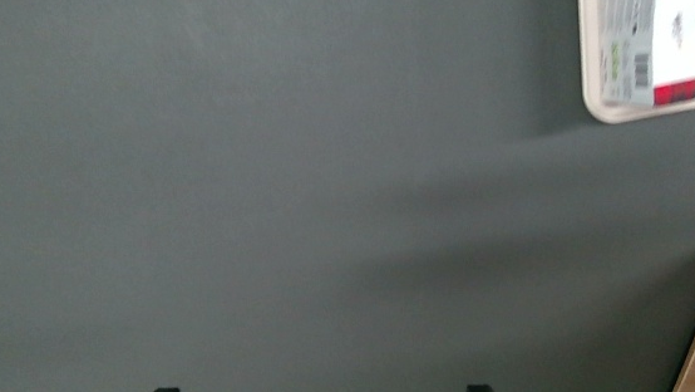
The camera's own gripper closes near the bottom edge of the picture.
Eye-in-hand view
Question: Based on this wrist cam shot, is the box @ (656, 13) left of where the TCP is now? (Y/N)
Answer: N.

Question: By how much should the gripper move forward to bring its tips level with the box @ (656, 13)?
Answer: 0.269 m.

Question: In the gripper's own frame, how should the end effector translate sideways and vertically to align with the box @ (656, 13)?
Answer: Right by 0.262 m; up by 0.191 m.

